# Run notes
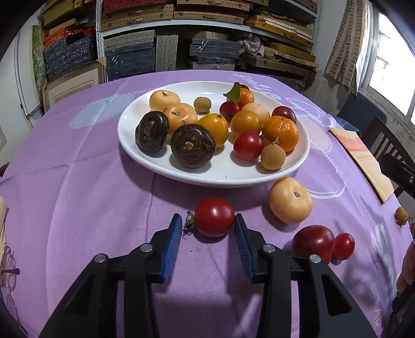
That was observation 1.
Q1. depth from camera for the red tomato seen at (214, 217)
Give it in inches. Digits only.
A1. 4

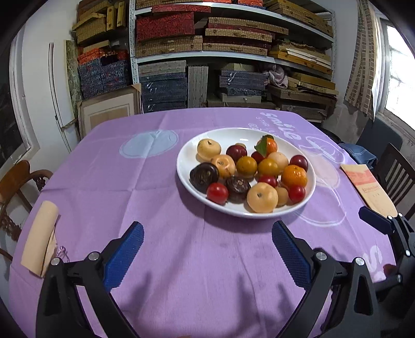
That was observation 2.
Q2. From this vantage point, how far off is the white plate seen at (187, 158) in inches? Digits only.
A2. 12

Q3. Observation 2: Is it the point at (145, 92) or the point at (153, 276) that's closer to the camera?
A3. point at (153, 276)

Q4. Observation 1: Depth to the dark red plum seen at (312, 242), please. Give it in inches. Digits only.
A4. 4

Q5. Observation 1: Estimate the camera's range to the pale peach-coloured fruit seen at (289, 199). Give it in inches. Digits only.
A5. 5

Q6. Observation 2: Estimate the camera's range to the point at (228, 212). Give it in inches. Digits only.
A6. 7

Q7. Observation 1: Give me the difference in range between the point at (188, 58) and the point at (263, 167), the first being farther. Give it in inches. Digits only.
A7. 34

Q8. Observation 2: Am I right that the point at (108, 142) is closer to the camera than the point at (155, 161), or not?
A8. No

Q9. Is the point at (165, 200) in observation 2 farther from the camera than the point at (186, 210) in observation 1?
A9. Yes

